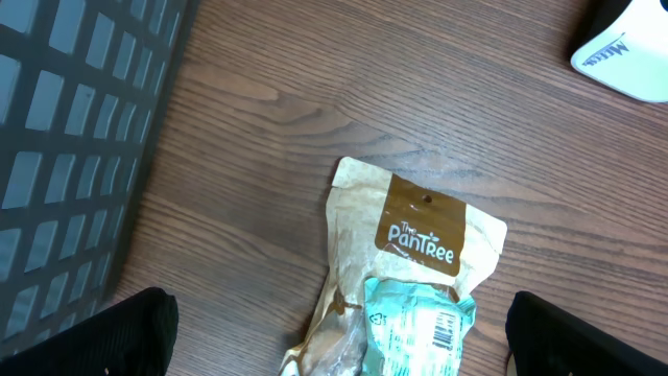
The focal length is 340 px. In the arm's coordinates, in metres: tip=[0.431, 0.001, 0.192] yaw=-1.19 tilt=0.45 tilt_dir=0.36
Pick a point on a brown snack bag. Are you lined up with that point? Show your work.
Brown snack bag: pixel (409, 235)
Going straight down, the gripper lands at: (330, 230)
Offset right in the picture ≈ 0.060 m
Offset up in the picture ≈ -0.003 m
Picture right, in the arm's axes = (cos(yaw), sin(yaw)) = (cos(-1.19), sin(-1.19)) = (0.372, -0.928)
Picture up, in the arm's axes = (-sin(yaw), cos(yaw)) = (0.928, 0.372)
Move = offset right · picture right + offset up · picture up = 0.060 · (0.372, -0.928) + (-0.003) · (0.928, 0.372) = (0.020, -0.057) m
Target = tip + move = (0.431, 0.001) + (0.020, -0.057) = (0.451, -0.056) m
Length of the move = √(0.020² + (-0.057)²) = 0.060 m
Lined up (within 0.02 m)? 0.060 ≥ 0.02, so no
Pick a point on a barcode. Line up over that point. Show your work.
Barcode: pixel (446, 319)
Going straight down, the gripper lands at: (330, 230)
Offset right in the picture ≈ 0.082 m
Offset up in the picture ≈ -0.059 m
Picture right, in the arm's axes = (cos(yaw), sin(yaw)) = (cos(-1.19), sin(-1.19)) = (0.372, -0.928)
Picture up, in the arm's axes = (-sin(yaw), cos(yaw)) = (0.928, 0.372)
Move = offset right · picture right + offset up · picture up = 0.082 · (0.372, -0.928) + (-0.059) · (0.928, 0.372) = (-0.024, -0.098) m
Target = tip + move = (0.431, 0.001) + (-0.024, -0.098) = (0.407, -0.097) m
Length of the move = √((-0.024)² + (-0.098)²) = 0.101 m
Lined up to begin with (within 0.02 m)? 0.101 ≥ 0.02, so no
